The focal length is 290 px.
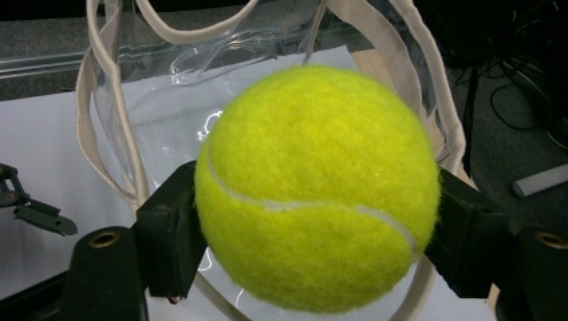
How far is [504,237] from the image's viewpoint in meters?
0.07

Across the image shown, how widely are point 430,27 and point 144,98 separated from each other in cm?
162.1

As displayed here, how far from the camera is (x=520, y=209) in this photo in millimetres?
1194

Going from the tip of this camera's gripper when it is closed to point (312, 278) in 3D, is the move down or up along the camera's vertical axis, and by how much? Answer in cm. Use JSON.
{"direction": "down", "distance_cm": 1.8}

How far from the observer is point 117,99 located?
0.14 metres

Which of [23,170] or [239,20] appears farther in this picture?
[23,170]

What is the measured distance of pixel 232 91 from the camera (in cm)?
39.3

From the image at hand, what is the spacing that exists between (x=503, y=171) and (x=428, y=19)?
854 millimetres

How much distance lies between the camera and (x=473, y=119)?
1.36 meters

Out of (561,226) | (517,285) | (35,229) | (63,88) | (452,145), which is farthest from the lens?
(561,226)

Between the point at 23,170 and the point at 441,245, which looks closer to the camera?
the point at 441,245

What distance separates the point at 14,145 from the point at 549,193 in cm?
173.3

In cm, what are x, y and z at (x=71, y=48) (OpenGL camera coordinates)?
(-83.9, 44.2, -114.4)

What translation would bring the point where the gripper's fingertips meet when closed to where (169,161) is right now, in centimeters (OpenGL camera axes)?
(-14.4, 0.5, -23.2)

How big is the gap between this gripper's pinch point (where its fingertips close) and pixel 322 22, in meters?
0.25

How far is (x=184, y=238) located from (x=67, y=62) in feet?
4.53

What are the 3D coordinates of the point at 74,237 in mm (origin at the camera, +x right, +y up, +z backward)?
(-213, -79, -295)

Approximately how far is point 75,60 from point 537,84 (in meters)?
2.17

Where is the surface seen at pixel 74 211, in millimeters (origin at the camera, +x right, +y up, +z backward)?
(-220, -55, -305)

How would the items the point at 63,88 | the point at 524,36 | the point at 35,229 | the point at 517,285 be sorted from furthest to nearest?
the point at 524,36
the point at 63,88
the point at 35,229
the point at 517,285

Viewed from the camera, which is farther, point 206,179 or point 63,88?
point 63,88

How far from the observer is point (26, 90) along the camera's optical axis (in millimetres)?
1049

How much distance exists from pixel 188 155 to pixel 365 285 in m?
0.32

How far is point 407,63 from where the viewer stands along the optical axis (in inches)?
8.97

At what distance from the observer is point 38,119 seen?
335 mm

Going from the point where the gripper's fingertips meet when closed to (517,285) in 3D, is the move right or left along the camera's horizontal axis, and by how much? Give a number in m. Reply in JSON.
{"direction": "right", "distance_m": 0.042}

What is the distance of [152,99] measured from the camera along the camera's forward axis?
0.36m
